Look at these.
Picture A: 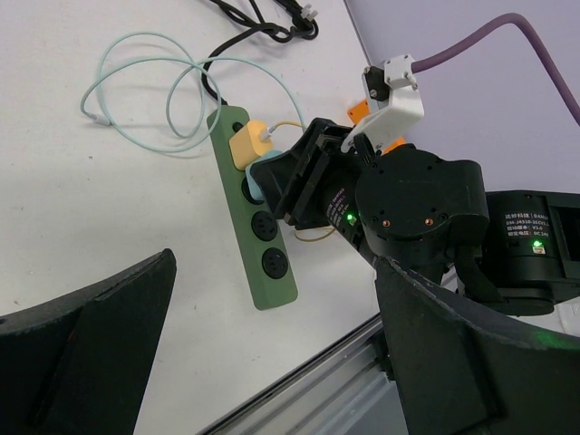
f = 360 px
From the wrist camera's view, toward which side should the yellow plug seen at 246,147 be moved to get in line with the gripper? right
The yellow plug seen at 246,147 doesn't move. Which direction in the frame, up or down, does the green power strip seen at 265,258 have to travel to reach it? up
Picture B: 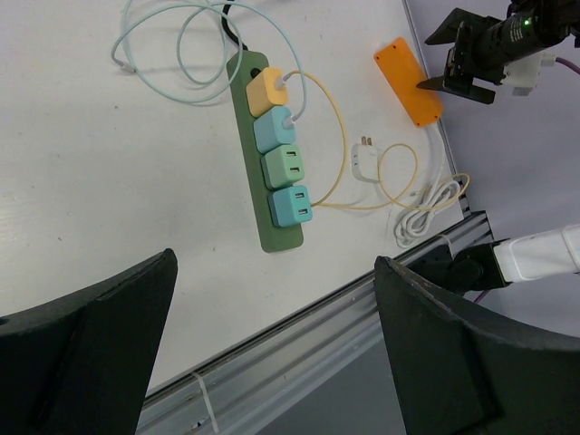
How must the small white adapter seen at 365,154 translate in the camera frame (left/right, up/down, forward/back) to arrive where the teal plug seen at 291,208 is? 11.7 centimetres to the left, 9.0 centimetres down, 17.1 centimetres back
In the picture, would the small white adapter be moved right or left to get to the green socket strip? left
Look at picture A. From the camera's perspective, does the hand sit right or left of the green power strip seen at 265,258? right
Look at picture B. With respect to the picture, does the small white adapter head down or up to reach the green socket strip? down
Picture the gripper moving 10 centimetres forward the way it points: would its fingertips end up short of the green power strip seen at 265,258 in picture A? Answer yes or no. yes
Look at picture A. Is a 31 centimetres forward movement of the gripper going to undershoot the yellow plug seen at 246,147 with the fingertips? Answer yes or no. no
